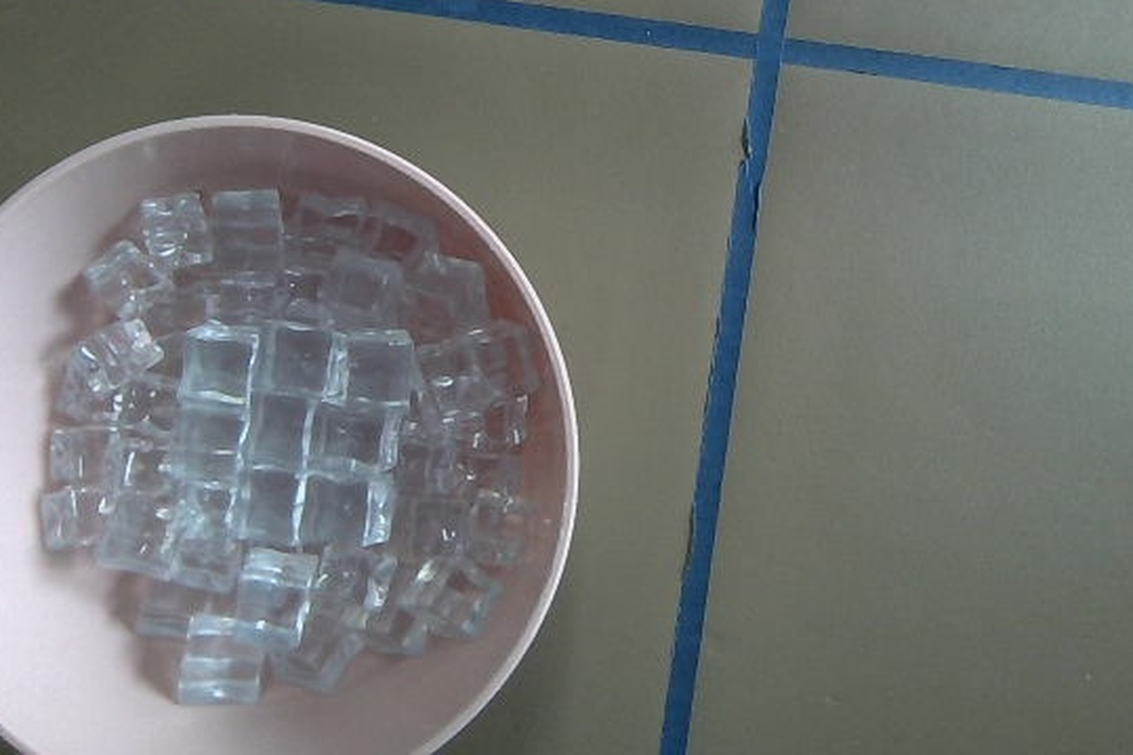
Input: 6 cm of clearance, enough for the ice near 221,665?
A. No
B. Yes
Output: B
